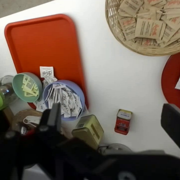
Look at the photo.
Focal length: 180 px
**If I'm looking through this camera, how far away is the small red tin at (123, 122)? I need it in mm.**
roughly 581 millimetres

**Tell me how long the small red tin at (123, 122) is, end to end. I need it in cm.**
roughly 8.1 centimetres

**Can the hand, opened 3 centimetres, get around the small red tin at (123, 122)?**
no

